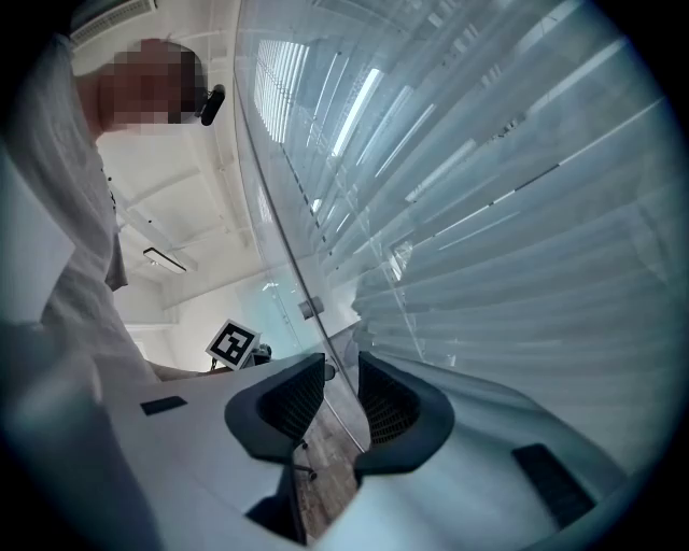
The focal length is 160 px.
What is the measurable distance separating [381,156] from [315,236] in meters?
0.17

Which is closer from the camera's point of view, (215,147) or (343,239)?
(343,239)

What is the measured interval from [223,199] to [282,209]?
10.051 feet

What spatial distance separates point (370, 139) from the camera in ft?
0.33

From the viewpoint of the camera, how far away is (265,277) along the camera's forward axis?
14.138 ft

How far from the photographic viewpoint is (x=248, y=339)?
0.21 meters

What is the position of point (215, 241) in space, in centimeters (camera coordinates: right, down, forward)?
(-316.5, -78.8, 339.0)

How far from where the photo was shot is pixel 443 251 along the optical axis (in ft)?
0.29

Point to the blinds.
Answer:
(516, 215)

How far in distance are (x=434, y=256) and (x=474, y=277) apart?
0.03m

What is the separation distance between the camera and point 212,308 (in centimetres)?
352.6

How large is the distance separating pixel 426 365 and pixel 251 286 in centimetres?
472.5

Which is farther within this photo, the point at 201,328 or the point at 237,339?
the point at 201,328

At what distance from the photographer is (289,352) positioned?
3.84m

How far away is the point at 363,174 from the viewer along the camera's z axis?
123mm

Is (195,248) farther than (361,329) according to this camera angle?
Yes

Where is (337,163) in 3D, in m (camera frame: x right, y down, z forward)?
(-0.006, -0.111, 0.145)

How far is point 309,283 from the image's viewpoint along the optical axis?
0.28 m
